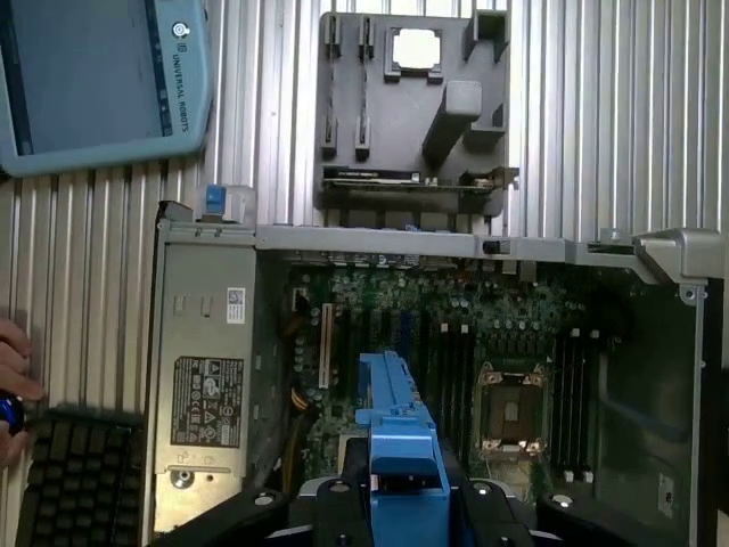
Distance from camera: which is greater, pixel (210, 380) or the teach pendant at (97, 80)?
A: pixel (210, 380)
B: the teach pendant at (97, 80)
B
Is the motherboard at (456, 353) less than 30 cm from the camera?
A: No
B: Yes
A
Compute the depth of the keyboard at (74, 484) in camera coordinates.
A: 279.8 cm
B: 152.6 cm
C: 45.4 cm
D: 83.2 cm
C
At what distance from the camera does pixel (678, 520) appear?
A: 21.0 cm
B: 34.7 cm
B
Please report the distance between the lens and pixel (420, 98).
A: 48.3 cm
B: 28.3 cm
A
How far is pixel (68, 234) from where the picture was taken?
A: 92.2 cm
B: 49.3 cm
C: 26.3 cm
B
I need the actual distance from pixel (210, 380) to the teach pendant at (97, 80), not the on-screen one.
A: 75.6 cm
B: 16.8 cm
C: 35.7 cm
C
